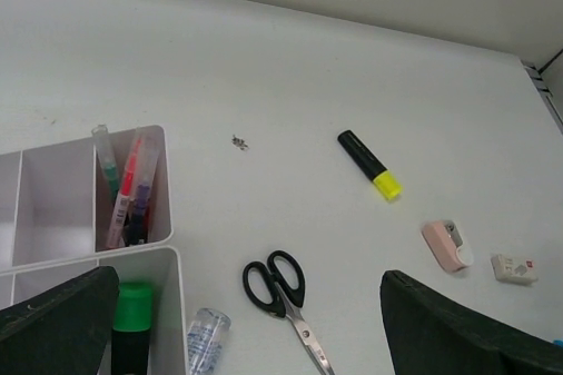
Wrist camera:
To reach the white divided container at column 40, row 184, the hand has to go left.
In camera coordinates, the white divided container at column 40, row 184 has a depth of 13.7 in.
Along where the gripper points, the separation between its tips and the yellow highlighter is 12.5 in.
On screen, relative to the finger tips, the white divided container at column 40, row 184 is higher.
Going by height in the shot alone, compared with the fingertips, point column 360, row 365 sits lower.
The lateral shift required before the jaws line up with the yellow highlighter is 5.5 in right.
